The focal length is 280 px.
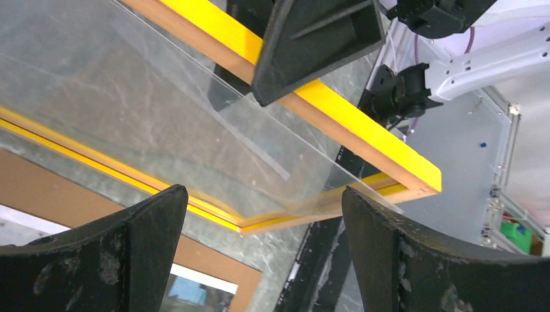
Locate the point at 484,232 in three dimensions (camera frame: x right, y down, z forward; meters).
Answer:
(0.573, 0.202, 0.753)

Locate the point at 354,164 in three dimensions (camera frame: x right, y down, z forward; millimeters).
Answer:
(168, 13, 585)

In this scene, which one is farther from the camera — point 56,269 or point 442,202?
point 442,202

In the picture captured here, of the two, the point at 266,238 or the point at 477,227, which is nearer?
the point at 266,238

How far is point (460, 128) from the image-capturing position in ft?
2.48

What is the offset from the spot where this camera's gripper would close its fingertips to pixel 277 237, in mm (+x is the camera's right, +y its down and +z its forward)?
(11, 124, 348)

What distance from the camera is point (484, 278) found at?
0.05 metres

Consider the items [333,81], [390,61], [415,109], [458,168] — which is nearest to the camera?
[415,109]

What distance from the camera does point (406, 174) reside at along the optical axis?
190 millimetres

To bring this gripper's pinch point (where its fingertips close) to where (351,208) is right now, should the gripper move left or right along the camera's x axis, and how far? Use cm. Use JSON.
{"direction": "right", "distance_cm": 4.2}

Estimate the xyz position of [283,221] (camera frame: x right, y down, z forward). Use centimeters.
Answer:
(1.1, 7.5, 33.3)

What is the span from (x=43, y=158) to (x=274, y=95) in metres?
0.38

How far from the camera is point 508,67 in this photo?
389 mm

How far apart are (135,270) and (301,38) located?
0.13 metres

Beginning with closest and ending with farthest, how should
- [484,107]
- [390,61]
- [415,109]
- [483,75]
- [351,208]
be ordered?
[351,208]
[483,75]
[415,109]
[390,61]
[484,107]

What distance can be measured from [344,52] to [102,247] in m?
0.14

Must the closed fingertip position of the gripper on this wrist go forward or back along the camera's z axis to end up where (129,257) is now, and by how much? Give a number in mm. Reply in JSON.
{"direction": "back", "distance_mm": 58}

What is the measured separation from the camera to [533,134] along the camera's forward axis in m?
0.93

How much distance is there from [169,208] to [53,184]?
1.123ft

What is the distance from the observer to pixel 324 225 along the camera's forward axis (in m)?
0.54

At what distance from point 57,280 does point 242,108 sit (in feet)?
0.47

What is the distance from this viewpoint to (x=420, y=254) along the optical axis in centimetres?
7.0

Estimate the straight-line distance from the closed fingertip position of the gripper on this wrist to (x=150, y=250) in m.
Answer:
0.06

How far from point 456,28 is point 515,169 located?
2.907ft

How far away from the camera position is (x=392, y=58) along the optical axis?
0.67 meters

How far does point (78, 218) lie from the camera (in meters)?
0.37
